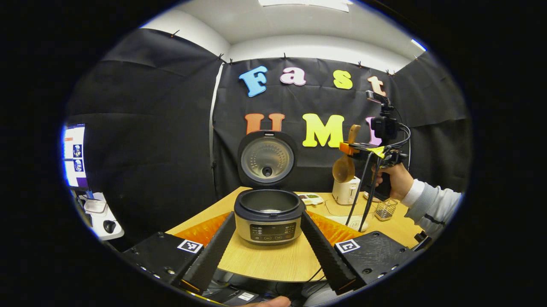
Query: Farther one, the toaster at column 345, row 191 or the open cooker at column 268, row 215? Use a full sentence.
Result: Out of the toaster at column 345, row 191 and the open cooker at column 268, row 215, the one further from the camera is the toaster.
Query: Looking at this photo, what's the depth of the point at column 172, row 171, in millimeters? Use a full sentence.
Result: The distance from the camera to the point at column 172, row 171 is 727 millimeters.
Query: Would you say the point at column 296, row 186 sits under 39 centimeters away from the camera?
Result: no
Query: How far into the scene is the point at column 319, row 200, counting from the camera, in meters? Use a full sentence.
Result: The camera is separated from the point at column 319, row 200 by 0.694 meters.
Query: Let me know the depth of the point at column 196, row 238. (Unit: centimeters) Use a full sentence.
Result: The camera sees the point at column 196, row 238 at a depth of 7.7 centimeters.
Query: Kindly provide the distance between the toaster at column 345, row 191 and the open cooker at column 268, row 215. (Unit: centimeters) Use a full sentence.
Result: Measured in 3D, the distance from the toaster at column 345, row 191 to the open cooker at column 268, row 215 is 48.0 centimeters.
